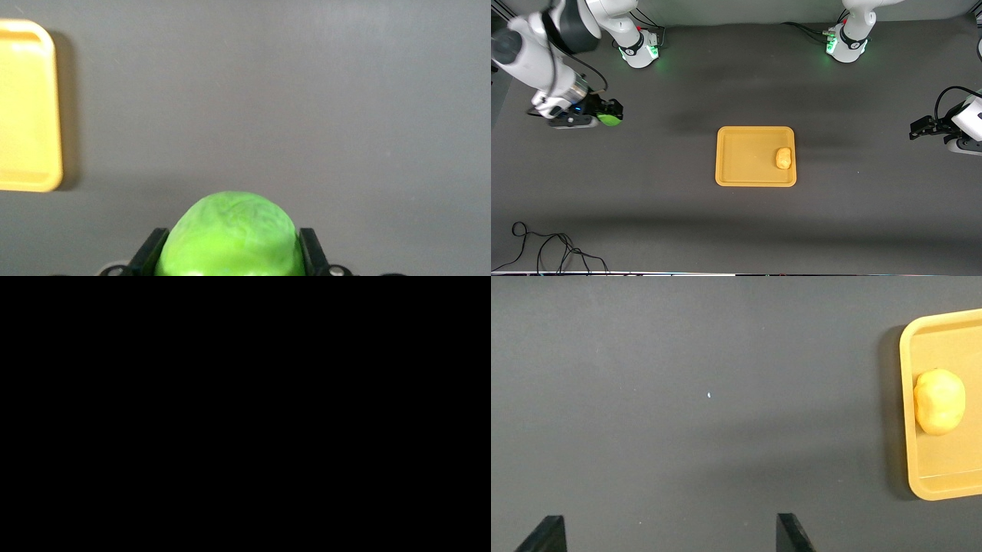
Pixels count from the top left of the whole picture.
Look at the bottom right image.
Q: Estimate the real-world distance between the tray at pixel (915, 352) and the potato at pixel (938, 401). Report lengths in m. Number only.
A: 0.080
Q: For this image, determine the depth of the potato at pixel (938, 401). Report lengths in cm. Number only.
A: 47.6
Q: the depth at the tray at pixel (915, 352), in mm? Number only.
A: 515
